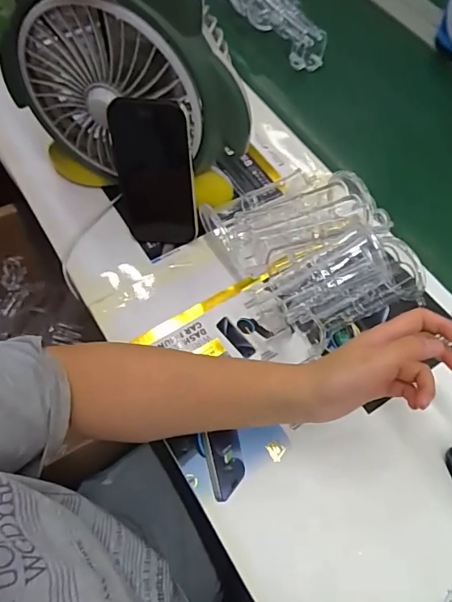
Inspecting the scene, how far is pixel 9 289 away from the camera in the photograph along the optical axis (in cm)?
80.4

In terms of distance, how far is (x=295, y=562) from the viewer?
382 mm

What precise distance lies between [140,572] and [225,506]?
11.1 centimetres

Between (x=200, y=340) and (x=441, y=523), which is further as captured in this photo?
(x=200, y=340)

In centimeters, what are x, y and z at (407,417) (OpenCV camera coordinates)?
(17.5, 11.3, 42.7)

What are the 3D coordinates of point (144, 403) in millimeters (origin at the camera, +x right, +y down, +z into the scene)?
(-69, 91, 408)

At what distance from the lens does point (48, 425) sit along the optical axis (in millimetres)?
390

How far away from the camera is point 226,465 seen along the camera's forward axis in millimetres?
418

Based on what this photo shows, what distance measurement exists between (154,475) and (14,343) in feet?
0.81

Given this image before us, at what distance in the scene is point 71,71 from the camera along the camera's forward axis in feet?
1.56

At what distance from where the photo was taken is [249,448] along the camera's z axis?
42.4 centimetres

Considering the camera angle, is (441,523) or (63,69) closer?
(441,523)

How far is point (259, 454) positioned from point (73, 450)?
263 millimetres

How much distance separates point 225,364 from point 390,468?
0.18 m

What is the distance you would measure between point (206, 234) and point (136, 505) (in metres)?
0.32

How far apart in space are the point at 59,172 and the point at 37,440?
1.166 feet

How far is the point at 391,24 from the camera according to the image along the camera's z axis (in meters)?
0.77

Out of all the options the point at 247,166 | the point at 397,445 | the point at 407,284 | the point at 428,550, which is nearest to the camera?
the point at 428,550

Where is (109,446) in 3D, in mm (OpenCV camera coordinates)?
(-143, 184, 588)

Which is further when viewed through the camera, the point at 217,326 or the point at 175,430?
the point at 217,326

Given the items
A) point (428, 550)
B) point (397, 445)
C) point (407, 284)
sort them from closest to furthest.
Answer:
point (428, 550) → point (397, 445) → point (407, 284)

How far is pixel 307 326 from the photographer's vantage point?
46.6cm

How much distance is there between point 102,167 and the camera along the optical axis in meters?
0.57
